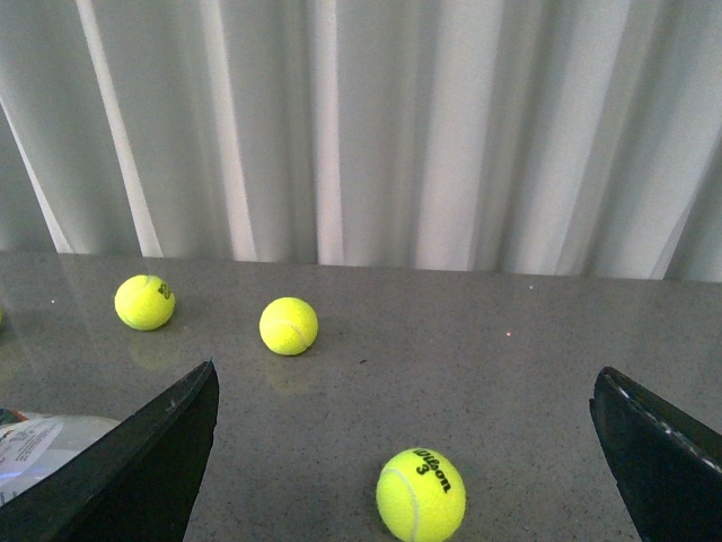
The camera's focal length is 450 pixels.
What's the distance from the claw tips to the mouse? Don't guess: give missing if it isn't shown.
missing
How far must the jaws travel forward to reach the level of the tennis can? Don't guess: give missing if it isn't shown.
142 millimetres
